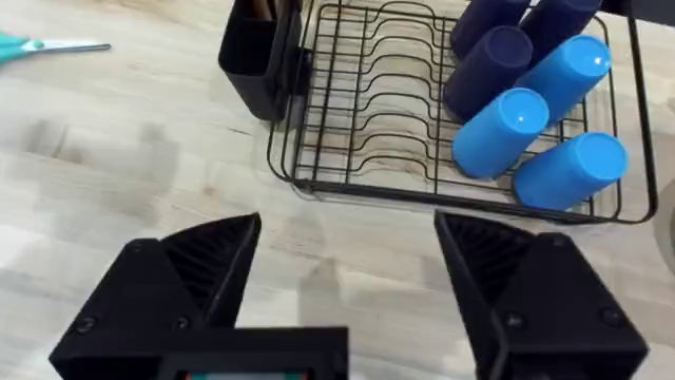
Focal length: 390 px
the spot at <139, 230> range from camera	46 centimetres
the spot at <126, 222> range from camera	46 centimetres
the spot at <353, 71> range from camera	53 centimetres
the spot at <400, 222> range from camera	47 centimetres
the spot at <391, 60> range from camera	54 centimetres
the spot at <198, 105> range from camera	51 centimetres
